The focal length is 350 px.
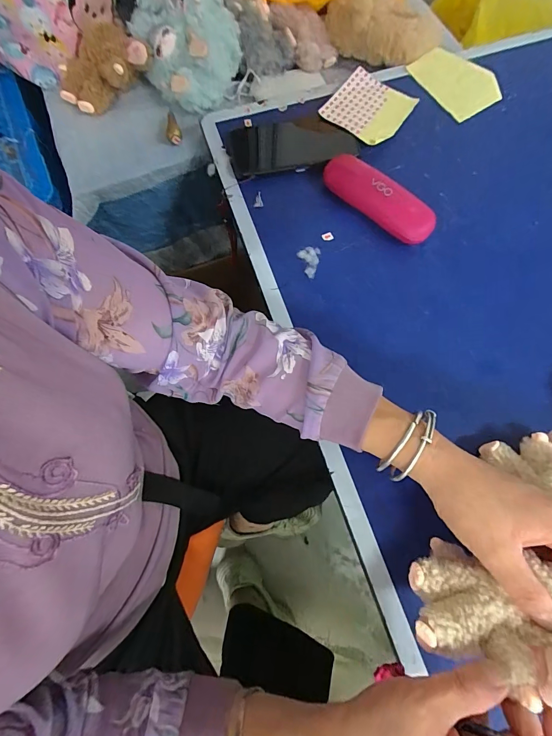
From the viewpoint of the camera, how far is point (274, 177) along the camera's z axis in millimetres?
458

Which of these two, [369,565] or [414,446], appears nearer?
[414,446]

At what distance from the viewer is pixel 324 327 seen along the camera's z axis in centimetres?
40.2

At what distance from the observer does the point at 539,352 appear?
1.323 feet

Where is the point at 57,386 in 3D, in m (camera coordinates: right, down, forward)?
(-0.147, 0.013, 0.238)

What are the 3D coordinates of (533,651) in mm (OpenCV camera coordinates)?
(170, 187, 234)

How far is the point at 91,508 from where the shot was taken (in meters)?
0.27

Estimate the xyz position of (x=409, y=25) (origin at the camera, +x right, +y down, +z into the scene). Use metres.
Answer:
(0.190, -0.485, 0.502)

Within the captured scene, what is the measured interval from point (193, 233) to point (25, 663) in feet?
1.90

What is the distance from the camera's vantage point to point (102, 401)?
27.9 cm

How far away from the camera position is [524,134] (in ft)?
1.62

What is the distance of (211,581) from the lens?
2.657 feet

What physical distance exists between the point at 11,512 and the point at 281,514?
1.770 ft

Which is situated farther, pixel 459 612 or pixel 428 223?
pixel 428 223

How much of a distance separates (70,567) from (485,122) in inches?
27.47

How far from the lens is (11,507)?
21.1 cm

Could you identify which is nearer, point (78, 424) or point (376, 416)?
point (78, 424)

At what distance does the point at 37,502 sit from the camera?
0.23 metres

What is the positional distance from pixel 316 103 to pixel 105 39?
29.7cm

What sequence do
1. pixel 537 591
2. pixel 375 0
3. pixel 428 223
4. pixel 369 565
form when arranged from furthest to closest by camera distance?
pixel 375 0 > pixel 428 223 > pixel 369 565 > pixel 537 591

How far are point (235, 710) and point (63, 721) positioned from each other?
0.13 meters

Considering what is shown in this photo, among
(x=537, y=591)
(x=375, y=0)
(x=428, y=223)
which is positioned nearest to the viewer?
(x=537, y=591)

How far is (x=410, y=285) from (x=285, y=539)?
0.67 m
